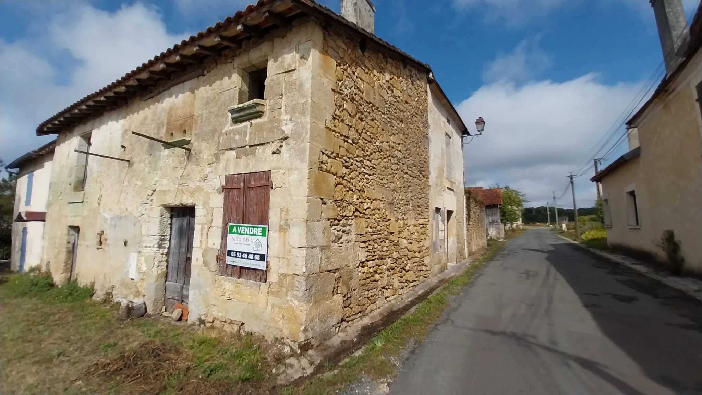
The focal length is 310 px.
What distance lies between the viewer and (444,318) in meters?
5.27

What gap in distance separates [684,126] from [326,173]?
9.30 m

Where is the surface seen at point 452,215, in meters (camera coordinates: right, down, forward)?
(3.64, 0.65, 10.98)

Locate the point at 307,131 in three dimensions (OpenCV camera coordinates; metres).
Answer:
(-0.61, -0.93, 4.34)

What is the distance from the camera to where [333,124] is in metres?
4.84

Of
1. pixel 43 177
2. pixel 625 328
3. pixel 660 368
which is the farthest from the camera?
pixel 43 177

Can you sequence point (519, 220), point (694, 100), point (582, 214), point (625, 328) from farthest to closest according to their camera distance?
point (582, 214) → point (519, 220) → point (694, 100) → point (625, 328)

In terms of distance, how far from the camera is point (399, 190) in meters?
6.83

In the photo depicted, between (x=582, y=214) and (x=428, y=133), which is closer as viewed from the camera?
(x=428, y=133)

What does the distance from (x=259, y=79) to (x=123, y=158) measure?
13.7ft

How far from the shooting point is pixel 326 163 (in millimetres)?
4613

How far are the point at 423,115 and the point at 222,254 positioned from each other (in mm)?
6278

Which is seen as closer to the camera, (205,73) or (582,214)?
(205,73)

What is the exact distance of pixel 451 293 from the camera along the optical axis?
676 centimetres

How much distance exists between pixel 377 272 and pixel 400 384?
2.58 m

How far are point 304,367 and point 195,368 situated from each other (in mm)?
1359

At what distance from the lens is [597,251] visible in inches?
565

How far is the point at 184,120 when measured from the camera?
6129 mm

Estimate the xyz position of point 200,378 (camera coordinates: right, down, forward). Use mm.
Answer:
(-1754, 2101, 3578)

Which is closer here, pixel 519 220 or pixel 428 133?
pixel 428 133

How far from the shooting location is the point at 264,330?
14.4 feet

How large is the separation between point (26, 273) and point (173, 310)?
771cm

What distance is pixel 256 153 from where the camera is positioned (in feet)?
15.9
